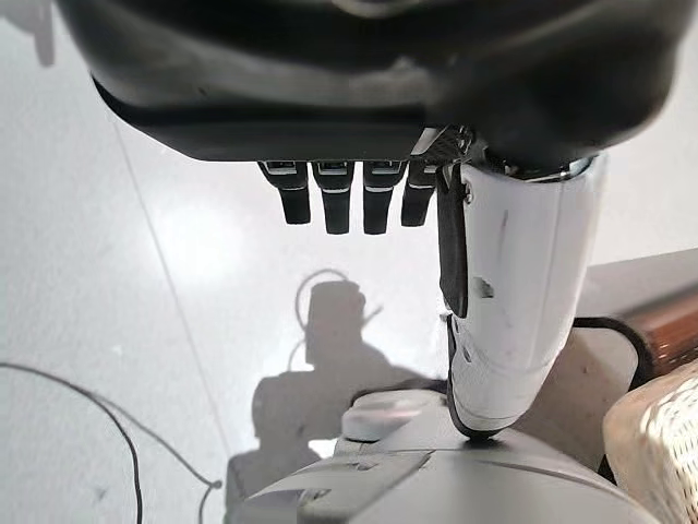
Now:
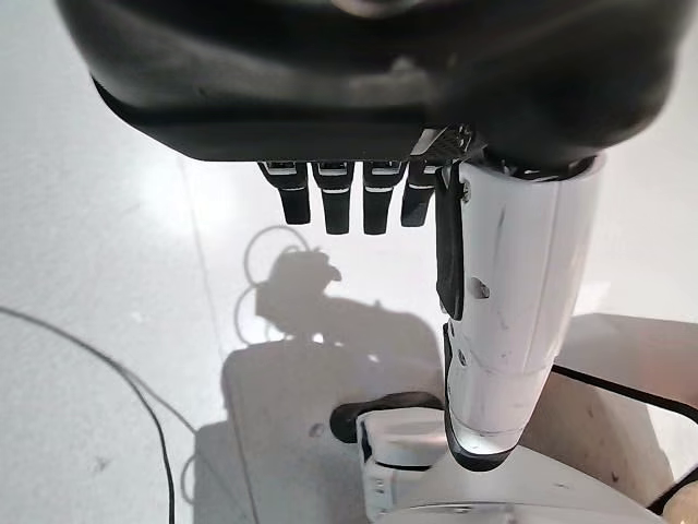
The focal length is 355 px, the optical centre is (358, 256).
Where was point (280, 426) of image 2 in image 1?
[265, 432]
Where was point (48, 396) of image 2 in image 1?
[45, 437]
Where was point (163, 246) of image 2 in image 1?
[134, 281]
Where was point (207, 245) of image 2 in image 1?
[174, 273]
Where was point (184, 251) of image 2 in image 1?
[154, 282]
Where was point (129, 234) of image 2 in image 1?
[102, 275]
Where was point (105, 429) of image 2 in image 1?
[99, 460]
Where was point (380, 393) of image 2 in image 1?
[358, 385]
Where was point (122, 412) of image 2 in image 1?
[114, 441]
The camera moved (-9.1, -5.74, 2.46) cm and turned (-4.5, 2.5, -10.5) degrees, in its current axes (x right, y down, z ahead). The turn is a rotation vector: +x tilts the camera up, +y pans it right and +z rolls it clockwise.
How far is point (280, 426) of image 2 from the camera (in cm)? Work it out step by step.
Same point in image 1: (265, 432)
Lens distortion: small
With the camera's turn undone = (265, 432) rotated by (4.5, -2.5, 10.5) degrees = (224, 380)
Parallax in x = 224 − 280 = -56 px
Pixels from centre = 224 − 358 = -134 px
Depth = (focal length × move right − pixels from centre × move ahead) ÷ parallax = (355 × (-9.1) − (-134) × 2.46) ÷ (-56) = (-3230.5 − (-329.64)) ÷ (-56) = -2900.86 ÷ (-56) = 51.8 cm
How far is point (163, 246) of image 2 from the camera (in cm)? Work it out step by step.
Same point in image 1: (134, 281)
Lens distortion: small
With the camera's turn undone = (134, 281) rotated by (4.5, -2.5, 10.5) degrees = (113, 210)
Parallax in x = 113 − 163 = -50 px
Pixels from centre = 113 − 358 = -245 px
Depth = (focal length × move right − pixels from centre × move ahead) ÷ parallax = (355 × (-9.1) − (-245) × 2.46) ÷ (-50) = (-3230.5 − (-602.7)) ÷ (-50) = -2627.8 ÷ (-50) = 52.6 cm
